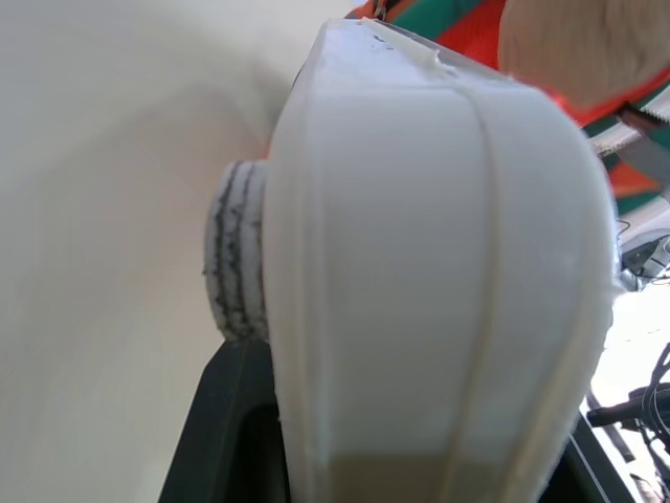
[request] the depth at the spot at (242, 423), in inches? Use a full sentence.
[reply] From the viewpoint of this photo, the spot at (242, 423) is 2.5 in away.
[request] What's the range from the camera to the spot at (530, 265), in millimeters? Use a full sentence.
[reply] The camera sees the spot at (530, 265) at a depth of 53 mm.
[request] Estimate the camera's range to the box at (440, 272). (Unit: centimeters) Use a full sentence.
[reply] The distance from the camera to the box at (440, 272) is 5.3 cm.
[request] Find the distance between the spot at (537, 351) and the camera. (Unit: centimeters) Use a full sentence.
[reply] From the lens, the spot at (537, 351) is about 5.5 cm away.
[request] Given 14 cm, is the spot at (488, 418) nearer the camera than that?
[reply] yes
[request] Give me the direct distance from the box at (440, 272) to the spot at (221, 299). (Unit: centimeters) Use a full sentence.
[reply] The distance separating the box at (440, 272) and the spot at (221, 299) is roughly 3.0 cm.
